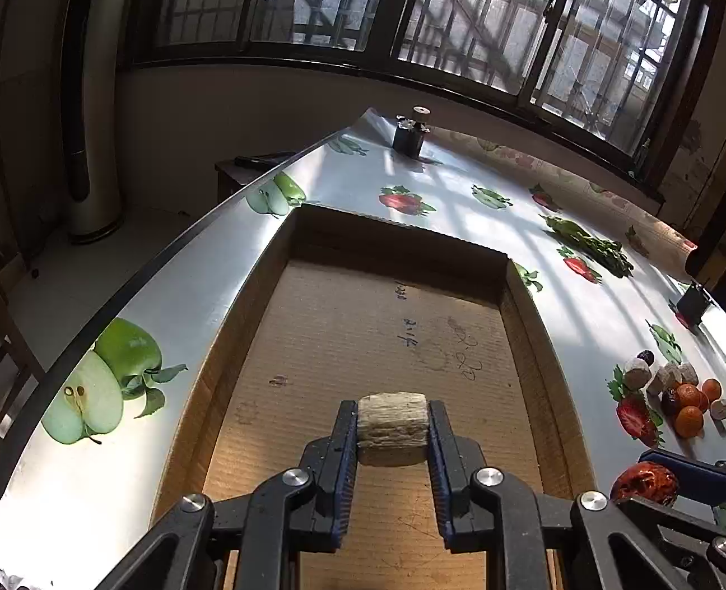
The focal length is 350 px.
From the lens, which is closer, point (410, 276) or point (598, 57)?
point (410, 276)

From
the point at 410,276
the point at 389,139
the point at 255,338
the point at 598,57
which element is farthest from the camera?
the point at 598,57

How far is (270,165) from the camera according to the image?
3.694ft

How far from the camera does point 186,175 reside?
1504mm

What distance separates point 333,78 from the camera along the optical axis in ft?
3.74

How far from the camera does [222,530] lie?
61 millimetres

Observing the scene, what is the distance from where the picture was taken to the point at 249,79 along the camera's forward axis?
1183 millimetres

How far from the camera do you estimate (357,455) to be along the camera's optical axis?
0.343ft

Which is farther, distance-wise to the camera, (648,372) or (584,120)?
(584,120)

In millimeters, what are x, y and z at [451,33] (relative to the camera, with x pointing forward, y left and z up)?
(1071, -325, 1077)

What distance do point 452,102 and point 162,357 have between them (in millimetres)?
1279

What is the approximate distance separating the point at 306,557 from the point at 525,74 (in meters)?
1.57

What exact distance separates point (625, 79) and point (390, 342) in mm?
1607

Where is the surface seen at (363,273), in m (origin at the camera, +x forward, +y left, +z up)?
(0.291, -0.001, 0.018)

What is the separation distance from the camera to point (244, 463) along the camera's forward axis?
0.15 m

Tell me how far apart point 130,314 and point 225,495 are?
0.412ft

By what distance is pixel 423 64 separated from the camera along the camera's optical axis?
1.18 metres

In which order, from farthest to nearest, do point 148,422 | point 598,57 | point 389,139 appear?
point 598,57 → point 389,139 → point 148,422

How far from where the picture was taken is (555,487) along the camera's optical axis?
157 mm

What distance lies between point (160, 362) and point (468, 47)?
58.74 inches

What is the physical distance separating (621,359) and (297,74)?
1389 mm

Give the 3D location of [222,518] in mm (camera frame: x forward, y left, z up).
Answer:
(65, 35, -52)

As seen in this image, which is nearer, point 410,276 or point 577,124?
point 410,276
